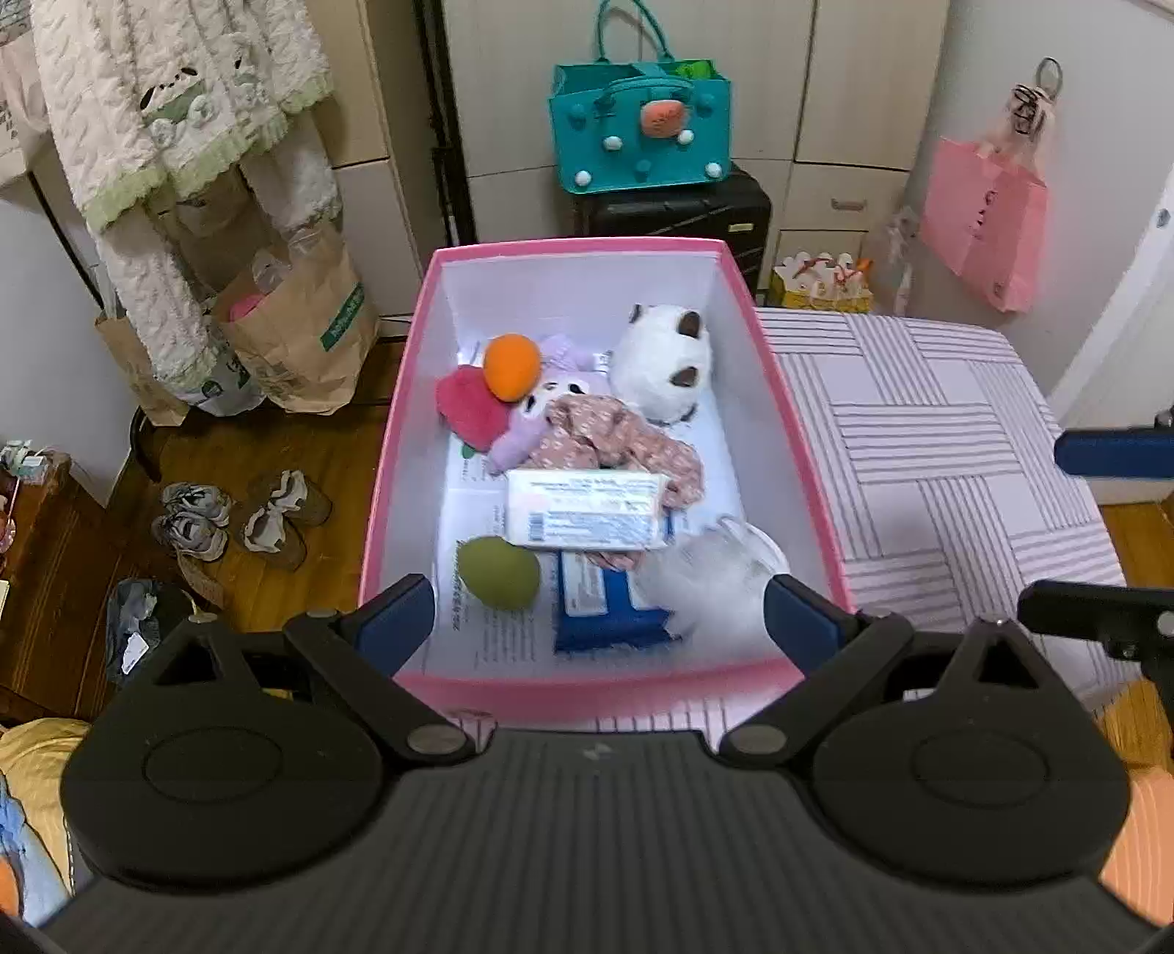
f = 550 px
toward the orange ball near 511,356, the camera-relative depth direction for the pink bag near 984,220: closer
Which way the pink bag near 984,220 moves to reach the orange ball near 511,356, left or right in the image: left.
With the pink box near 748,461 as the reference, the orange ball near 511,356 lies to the left in the picture.
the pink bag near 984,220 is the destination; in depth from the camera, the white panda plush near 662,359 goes farther
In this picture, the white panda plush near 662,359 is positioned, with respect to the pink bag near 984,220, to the left.
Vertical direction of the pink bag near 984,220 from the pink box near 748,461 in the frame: up
